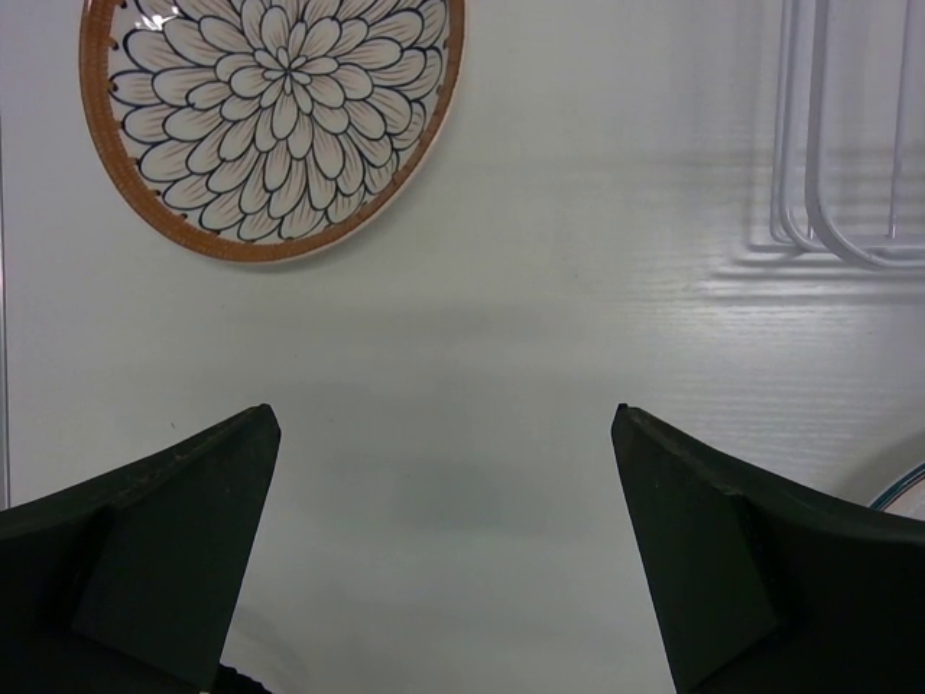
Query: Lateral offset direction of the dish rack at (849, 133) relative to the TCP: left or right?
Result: Right for the dish rack at (849, 133).
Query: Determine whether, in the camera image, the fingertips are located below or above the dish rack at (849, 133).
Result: In the camera image, the fingertips are below the dish rack at (849, 133).
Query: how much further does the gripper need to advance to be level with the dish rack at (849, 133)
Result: 14.1 centimeters forward.
